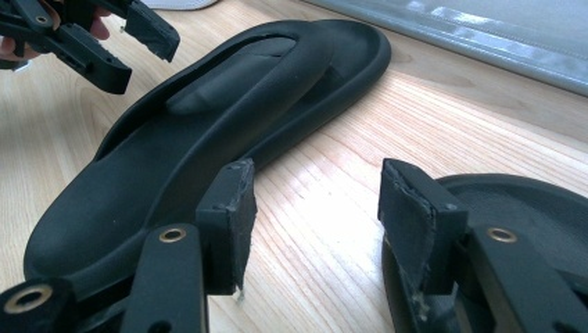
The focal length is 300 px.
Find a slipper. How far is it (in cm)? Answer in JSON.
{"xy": [286, 74], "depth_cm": 16.9}
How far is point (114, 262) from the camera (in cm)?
16.1
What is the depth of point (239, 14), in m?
0.343
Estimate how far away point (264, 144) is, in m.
0.185
